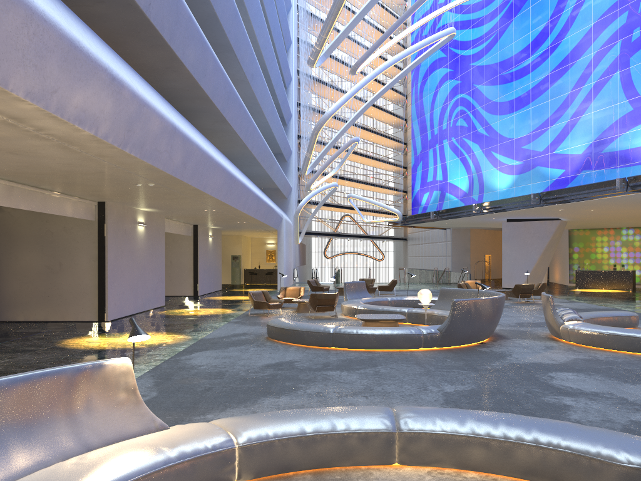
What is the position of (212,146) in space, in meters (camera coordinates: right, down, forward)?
(-2.92, -3.06, 15.02)

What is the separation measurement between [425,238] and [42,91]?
161 feet

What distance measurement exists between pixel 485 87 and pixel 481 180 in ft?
17.2

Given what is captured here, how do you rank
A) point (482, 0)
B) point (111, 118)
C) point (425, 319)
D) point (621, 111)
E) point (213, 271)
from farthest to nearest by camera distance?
1. point (482, 0)
2. point (213, 271)
3. point (621, 111)
4. point (425, 319)
5. point (111, 118)

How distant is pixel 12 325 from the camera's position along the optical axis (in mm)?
15093

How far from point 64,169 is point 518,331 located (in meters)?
10.7

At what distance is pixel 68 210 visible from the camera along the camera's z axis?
14.3 metres

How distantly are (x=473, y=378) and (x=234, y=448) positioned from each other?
16.2ft

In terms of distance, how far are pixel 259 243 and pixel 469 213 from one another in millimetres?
18378

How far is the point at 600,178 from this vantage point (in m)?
23.5

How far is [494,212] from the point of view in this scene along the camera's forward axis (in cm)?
2967

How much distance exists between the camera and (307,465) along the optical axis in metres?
4.55

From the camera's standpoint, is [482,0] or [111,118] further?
[482,0]

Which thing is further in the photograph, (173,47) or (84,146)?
(173,47)

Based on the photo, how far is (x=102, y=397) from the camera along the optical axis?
4.28 meters

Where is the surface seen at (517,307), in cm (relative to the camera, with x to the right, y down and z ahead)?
(711, 174, 1997)

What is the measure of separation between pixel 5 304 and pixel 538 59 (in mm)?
25468

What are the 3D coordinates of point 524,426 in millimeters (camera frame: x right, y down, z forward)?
(1659, 1358, 4504)

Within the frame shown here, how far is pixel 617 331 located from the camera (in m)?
10.5

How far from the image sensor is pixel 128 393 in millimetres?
4429

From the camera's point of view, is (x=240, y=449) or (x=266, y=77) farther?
(x=266, y=77)

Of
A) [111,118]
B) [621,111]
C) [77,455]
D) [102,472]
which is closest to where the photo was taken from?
[102,472]

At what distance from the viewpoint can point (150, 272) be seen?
770 inches
